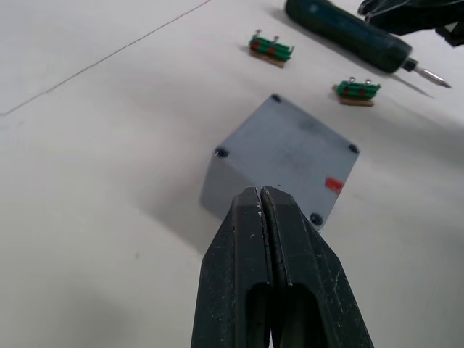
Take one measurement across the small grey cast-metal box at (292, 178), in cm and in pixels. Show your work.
Physical size ~ 7.5 cm
Opposite edges: (222, 143), (335, 200)
Apparent size = sqrt((335 - 222)**2 + (200 - 143)**2) = 127 px
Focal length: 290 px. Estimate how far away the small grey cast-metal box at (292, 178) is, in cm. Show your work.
Depth = focal length * physical size / apparent size = 290 * 7.5 / 127 = 17.1 cm
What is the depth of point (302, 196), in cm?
16.4
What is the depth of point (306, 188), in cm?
16.7
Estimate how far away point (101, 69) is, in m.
0.257
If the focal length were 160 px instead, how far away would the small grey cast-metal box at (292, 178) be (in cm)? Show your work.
Depth = focal length * physical size / apparent size = 160 * 7.5 / 127 = 9.4 cm
